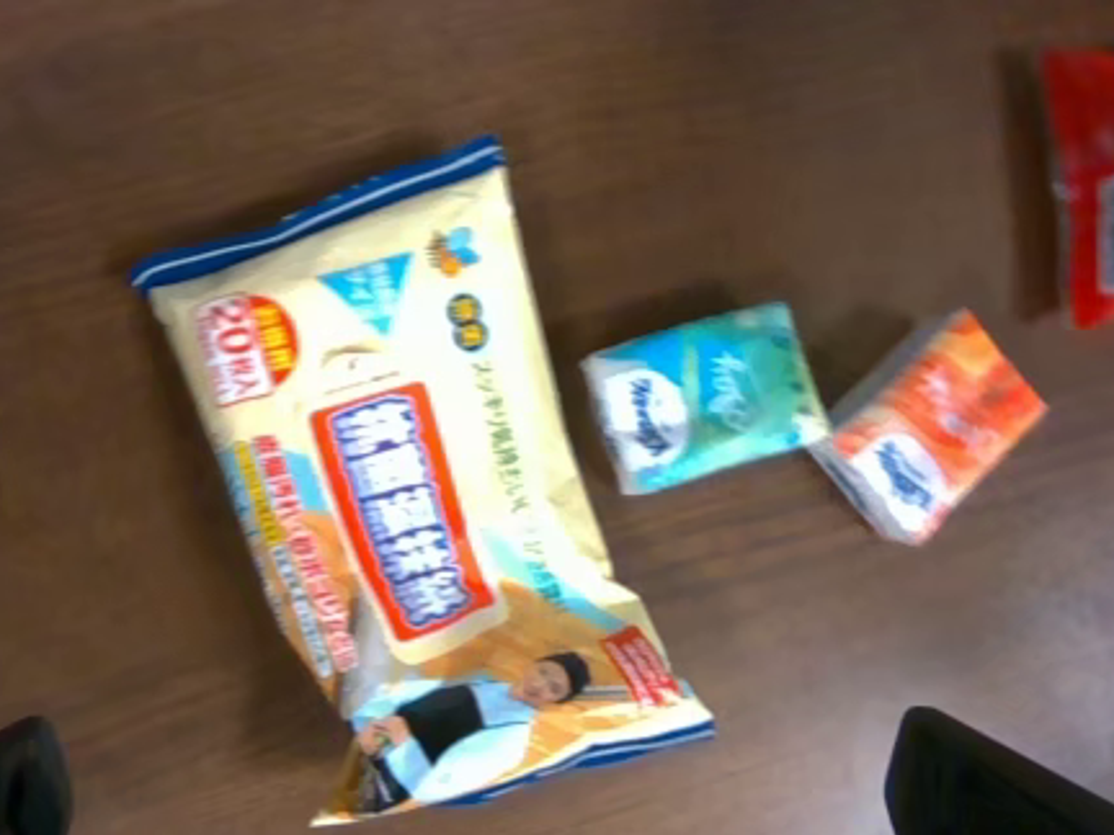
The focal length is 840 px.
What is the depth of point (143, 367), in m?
0.309
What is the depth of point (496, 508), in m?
0.286
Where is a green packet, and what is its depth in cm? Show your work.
Position in the image: (702, 387)
Opposite edges: (603, 428), (806, 367)
Span in pixels = √((806 - 603)² + (428 - 367)²) = 212 px
True span ≈ 7.6 cm
Distance = focal length · true span / span in pixels = 840 · 7.6 / 212 = 30.1 cm
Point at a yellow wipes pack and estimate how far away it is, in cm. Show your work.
Position in the image: (346, 318)
Opposite edges: (311, 208), (519, 785)
Span in pixels = √((519 - 311)² + (785 - 208)²) = 613 px
True span ≈ 20.9 cm
Distance = focal length · true span / span in pixels = 840 · 20.9 / 613 = 28.6 cm
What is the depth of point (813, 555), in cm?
32.4
